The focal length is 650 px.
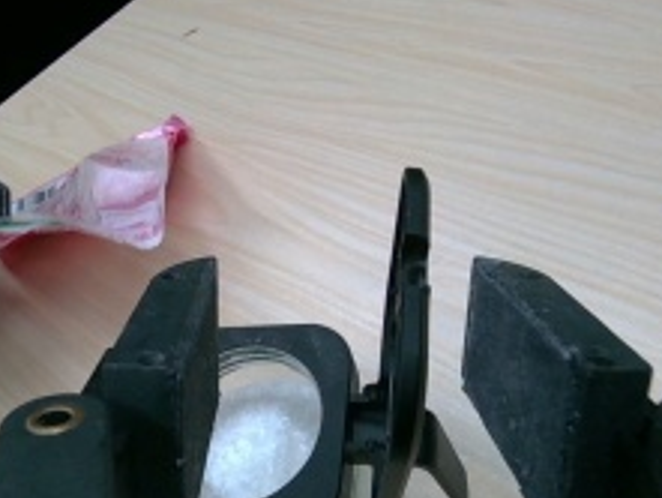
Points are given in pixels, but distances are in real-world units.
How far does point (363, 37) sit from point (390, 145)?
0.122 metres

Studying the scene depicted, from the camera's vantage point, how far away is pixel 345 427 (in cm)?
19.9

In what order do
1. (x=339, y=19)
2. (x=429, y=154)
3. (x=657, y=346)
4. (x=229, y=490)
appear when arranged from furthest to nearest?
(x=339, y=19) → (x=429, y=154) → (x=657, y=346) → (x=229, y=490)

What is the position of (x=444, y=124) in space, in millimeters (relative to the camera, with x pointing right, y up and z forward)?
(67, 74, 398)

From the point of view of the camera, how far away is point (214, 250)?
1.235 feet

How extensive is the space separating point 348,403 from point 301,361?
0.075 ft

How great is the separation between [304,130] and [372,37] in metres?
0.101

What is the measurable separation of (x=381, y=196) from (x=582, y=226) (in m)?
0.106

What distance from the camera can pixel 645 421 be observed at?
2.90 inches

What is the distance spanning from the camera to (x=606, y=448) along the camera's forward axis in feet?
0.246

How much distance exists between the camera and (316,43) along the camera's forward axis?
1.597 ft

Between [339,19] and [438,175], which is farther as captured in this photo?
[339,19]

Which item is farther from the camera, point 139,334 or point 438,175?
point 438,175

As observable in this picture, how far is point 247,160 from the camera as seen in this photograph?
421mm

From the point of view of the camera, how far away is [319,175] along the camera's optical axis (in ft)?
1.298

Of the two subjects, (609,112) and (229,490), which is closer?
(229,490)

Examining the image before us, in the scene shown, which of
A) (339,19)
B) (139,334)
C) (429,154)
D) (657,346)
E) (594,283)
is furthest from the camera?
(339,19)

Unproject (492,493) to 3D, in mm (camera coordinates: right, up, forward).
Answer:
(63, -96, 257)

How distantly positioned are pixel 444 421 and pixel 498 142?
0.172 metres

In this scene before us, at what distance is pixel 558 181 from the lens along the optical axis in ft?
1.148

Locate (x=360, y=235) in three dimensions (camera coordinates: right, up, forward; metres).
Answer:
(0.016, 0.007, 0.357)

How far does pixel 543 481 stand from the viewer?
81 mm

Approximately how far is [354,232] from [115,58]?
31.3cm
